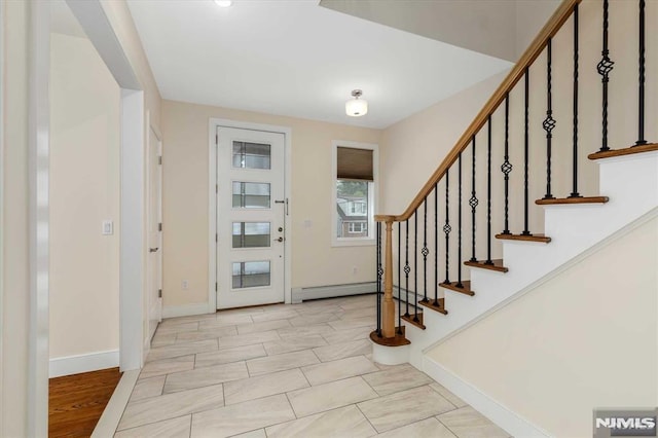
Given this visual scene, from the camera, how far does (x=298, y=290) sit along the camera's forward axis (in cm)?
439

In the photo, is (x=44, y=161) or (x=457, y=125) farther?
(x=457, y=125)

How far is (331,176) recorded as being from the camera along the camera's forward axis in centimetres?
463

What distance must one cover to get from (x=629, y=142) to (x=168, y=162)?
14.1 ft

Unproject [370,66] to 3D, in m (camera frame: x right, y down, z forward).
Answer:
(0.40, -1.46, 2.92)

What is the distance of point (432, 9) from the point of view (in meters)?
2.51

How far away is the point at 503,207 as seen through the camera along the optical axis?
9.98 ft

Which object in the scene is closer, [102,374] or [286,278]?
[102,374]

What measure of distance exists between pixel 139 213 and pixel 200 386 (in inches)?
55.2

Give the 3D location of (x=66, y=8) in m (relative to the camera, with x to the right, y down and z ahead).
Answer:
(-1.82, -1.46, 2.12)

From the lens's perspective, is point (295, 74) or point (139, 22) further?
point (295, 74)

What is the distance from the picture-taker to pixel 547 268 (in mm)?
1579

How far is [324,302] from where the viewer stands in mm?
4383

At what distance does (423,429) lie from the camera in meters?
1.79

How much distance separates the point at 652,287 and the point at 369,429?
1.53 m

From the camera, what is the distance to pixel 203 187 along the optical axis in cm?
388

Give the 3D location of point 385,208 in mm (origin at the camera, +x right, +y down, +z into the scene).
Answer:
(891, -172, 4871)

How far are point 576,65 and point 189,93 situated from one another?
354 centimetres

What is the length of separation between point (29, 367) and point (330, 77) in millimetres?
3072

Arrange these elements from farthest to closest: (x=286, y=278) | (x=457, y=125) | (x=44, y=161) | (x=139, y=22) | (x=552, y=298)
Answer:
(x=286, y=278) → (x=457, y=125) → (x=139, y=22) → (x=552, y=298) → (x=44, y=161)

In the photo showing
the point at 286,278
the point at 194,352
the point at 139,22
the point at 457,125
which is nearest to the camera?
the point at 139,22

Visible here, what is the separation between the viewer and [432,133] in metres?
3.92

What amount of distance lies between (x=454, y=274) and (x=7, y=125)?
3.60 m
